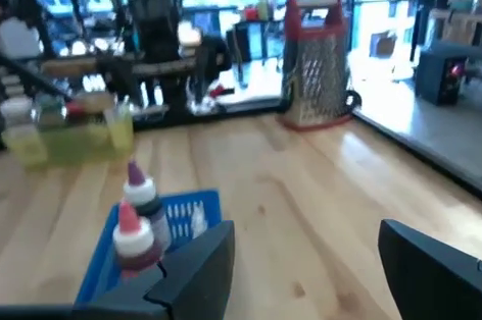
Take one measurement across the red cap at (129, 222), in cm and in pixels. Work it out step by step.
Real span ≈ 2.1 cm
Edge pixels: (129, 204), (129, 232)
Apparent span = 232 - 204 = 28 px
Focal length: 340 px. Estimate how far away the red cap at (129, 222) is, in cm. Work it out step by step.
Depth = focal length * real span / apparent span = 340 * 2.1 / 28 = 25.5 cm
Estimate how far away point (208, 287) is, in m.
0.08
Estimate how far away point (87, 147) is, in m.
0.57
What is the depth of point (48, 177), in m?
0.54
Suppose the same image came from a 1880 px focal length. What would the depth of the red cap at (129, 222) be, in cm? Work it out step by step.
Depth = focal length * real span / apparent span = 1880 * 2.1 / 28 = 141.0 cm
